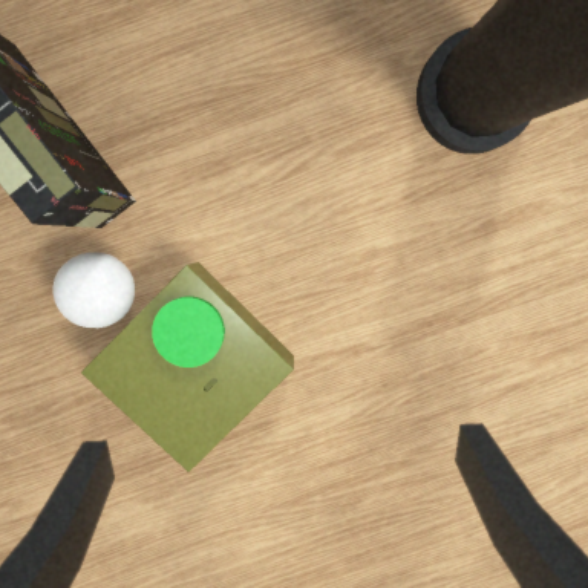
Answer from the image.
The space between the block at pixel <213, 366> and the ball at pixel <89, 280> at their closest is 0.9 cm.
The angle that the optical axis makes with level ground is 84 deg.
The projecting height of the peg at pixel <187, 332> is 0.9 cm.
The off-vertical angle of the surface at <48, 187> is 90 deg.
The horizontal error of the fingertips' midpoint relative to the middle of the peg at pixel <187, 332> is 7.2 cm.
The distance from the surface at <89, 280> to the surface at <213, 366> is 10.5 cm.
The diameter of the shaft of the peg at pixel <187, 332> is 5.0 cm.
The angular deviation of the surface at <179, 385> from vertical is 90 deg.
